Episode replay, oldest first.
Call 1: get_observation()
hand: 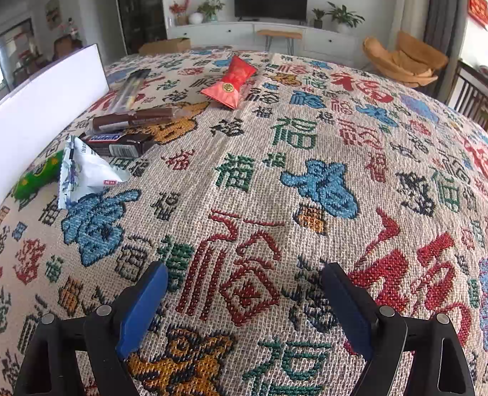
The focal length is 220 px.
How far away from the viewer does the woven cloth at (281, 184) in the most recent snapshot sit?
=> Roughly 6.0 in.
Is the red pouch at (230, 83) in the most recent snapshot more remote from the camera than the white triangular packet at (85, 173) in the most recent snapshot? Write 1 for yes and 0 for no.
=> 1
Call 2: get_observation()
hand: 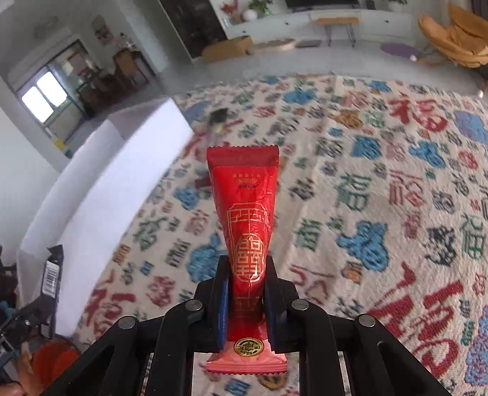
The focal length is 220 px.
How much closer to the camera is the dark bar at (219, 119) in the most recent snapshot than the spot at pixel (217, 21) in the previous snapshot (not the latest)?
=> 65.5 in.
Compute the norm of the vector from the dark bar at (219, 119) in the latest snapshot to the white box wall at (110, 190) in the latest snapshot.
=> Roughly 9.6 in.
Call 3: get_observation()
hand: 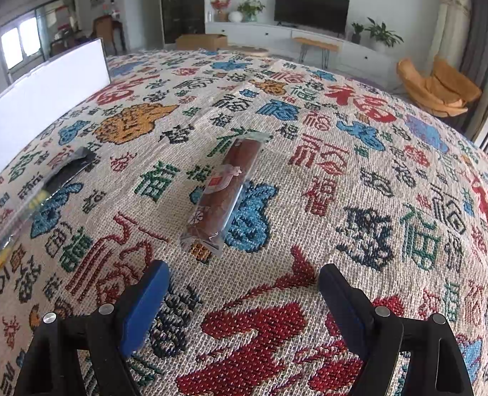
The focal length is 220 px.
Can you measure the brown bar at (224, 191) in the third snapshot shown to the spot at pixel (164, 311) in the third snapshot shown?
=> Roughly 3.0 in.
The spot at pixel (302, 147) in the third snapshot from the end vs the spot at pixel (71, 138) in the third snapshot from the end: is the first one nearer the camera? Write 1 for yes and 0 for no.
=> 0
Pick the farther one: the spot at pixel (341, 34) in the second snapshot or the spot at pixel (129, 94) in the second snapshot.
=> The spot at pixel (129, 94) in the second snapshot.
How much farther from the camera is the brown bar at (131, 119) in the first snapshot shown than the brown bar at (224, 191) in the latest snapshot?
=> 2.6 in.
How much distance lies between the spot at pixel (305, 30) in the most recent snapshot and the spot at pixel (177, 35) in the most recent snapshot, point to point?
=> Roughly 72.8 in.
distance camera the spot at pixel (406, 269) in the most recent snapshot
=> Roughly 4.5 in.
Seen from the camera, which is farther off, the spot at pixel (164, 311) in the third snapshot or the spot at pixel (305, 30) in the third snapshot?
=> The spot at pixel (305, 30) in the third snapshot.
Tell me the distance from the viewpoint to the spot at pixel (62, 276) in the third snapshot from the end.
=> Roughly 4.2 in.
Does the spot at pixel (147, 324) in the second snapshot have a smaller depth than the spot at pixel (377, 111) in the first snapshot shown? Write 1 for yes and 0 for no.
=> 1
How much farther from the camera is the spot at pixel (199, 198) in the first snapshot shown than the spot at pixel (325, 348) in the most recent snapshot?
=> 2.3 in.
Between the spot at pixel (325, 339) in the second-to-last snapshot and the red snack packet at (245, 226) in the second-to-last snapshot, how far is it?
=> Roughly 2.3 in.
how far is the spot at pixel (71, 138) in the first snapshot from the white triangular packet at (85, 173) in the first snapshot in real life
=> Roughly 1.2 in.
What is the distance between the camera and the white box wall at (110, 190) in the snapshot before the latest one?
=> Roughly 12.0 in.
